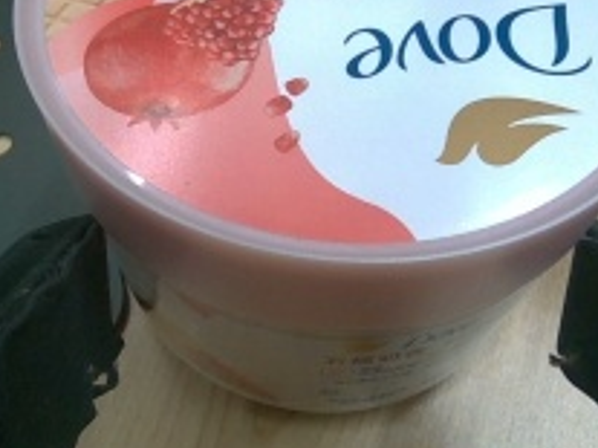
depth reading for the tub near <348, 105>: 72 millimeters
the spot at <215, 50> distance to camera: 76 millimeters
the spot at <290, 13> depth (from camera): 79 millimeters
closer to viewer the spot at <261, 224> vs the spot at <544, 290>: The spot at <261, 224>
camera-to-spot at <88, 351> distance: 88 millimeters
